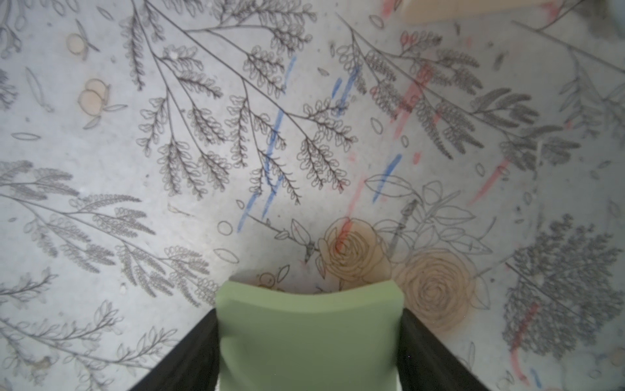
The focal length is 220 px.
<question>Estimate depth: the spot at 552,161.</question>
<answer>About 3.7 inches.</answer>
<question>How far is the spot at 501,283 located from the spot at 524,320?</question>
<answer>About 0.8 inches.</answer>
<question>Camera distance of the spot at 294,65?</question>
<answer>About 3.4 inches.</answer>
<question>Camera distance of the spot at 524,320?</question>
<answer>About 4.0 inches.</answer>
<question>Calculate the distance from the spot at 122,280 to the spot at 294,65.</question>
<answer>About 4.4 inches.</answer>
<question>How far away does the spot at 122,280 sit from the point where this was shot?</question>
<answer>About 3.8 inches.</answer>
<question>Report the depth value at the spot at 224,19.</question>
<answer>About 3.3 inches.</answer>
